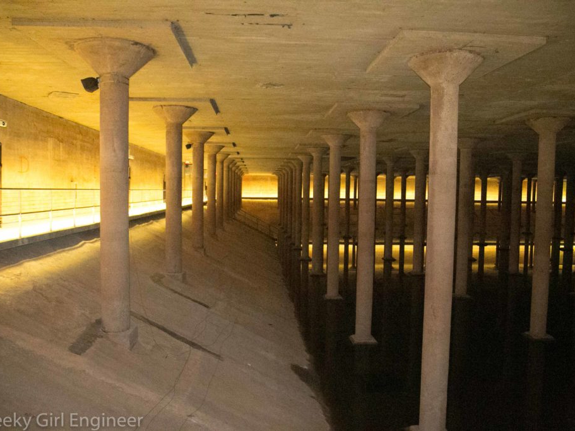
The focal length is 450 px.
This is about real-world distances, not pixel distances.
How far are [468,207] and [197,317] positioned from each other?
40.2 ft

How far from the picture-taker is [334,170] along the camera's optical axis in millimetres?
16368

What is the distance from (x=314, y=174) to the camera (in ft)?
69.9

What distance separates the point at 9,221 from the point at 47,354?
9252 millimetres

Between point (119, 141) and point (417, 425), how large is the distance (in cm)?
700

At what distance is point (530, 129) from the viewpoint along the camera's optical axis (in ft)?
50.6

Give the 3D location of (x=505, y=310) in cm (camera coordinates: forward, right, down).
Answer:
(1629, 782, 341)

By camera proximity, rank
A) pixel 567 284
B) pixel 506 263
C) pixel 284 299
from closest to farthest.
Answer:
pixel 284 299 → pixel 567 284 → pixel 506 263

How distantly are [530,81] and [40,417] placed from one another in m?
10.0

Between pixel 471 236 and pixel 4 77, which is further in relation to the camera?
pixel 471 236

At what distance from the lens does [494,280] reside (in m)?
22.1

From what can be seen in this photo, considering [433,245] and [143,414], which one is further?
[433,245]

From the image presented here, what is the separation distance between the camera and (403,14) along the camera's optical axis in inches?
229

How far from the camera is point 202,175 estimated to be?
18186mm

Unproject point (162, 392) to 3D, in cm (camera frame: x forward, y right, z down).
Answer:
(665, -183, 259)

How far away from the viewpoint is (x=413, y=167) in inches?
1419

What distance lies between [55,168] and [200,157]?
5.35m

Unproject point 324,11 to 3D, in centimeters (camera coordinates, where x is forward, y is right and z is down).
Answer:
(578, 47, -260)

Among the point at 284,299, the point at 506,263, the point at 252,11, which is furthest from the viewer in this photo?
the point at 506,263

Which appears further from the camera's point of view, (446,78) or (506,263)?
(506,263)

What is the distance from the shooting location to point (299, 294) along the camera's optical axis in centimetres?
1825

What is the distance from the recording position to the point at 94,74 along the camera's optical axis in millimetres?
9621

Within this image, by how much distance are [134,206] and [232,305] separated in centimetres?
1505
